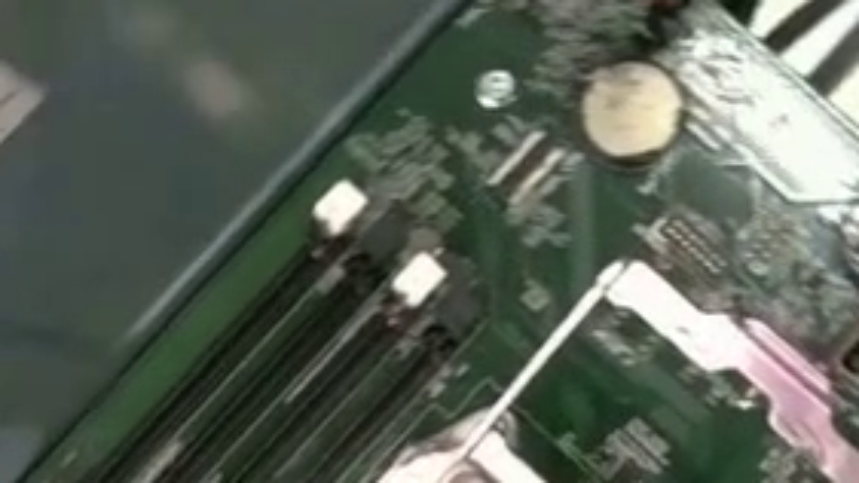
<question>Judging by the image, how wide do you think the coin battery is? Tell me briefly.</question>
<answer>Looks like 21 millimetres.</answer>
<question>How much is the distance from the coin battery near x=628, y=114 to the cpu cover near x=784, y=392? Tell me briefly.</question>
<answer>64 millimetres or so.</answer>
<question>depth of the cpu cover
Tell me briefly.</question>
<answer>243 millimetres or so.</answer>
